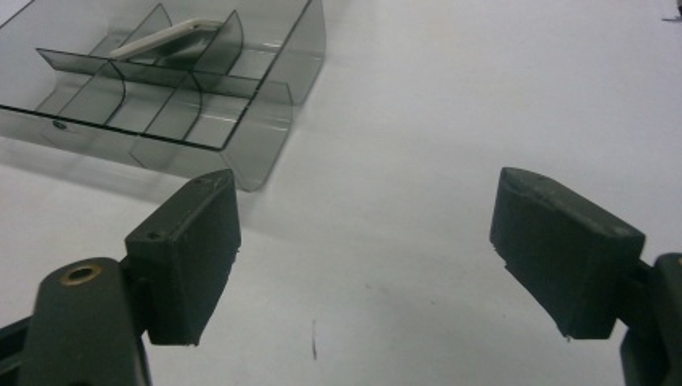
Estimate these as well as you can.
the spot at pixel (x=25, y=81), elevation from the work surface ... 0.016 m.
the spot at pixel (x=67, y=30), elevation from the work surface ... 0.020 m.
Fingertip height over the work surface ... 0.053 m.
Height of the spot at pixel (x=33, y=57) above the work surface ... 0.023 m.
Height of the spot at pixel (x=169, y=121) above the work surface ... 0.018 m.
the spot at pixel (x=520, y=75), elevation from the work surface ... 0.000 m.
